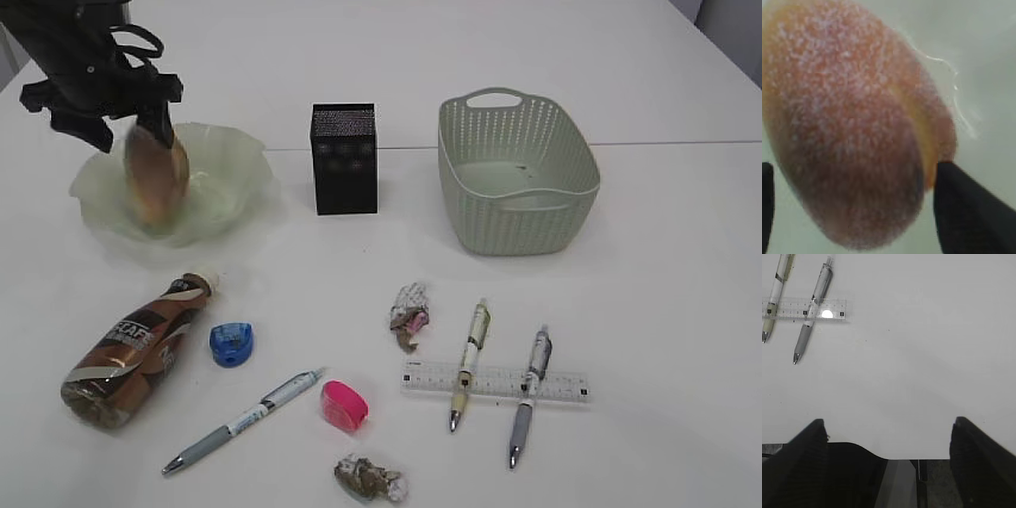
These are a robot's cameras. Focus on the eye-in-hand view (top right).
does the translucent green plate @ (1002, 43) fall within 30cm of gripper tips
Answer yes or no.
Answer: Yes
